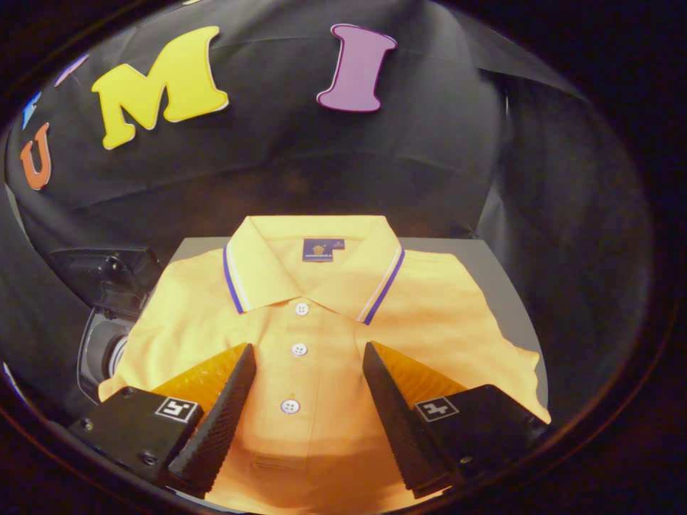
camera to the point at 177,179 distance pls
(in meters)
0.422 m
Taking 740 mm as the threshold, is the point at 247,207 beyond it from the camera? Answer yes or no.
no
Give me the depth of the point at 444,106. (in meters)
0.354 m
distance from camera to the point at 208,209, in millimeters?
518 mm
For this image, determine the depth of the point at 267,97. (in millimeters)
329 mm
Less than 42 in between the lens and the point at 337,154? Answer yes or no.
yes
